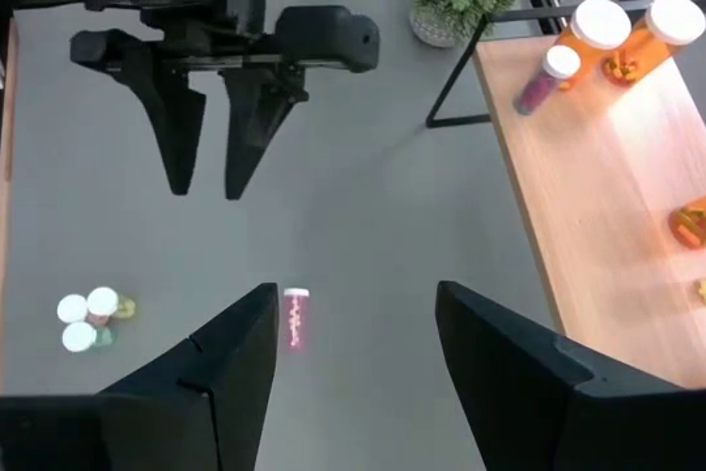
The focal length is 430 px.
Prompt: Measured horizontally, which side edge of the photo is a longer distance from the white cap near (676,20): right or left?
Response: left

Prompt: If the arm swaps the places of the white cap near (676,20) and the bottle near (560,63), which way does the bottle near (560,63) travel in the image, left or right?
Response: right

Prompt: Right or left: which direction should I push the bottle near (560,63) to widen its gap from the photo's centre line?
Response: right

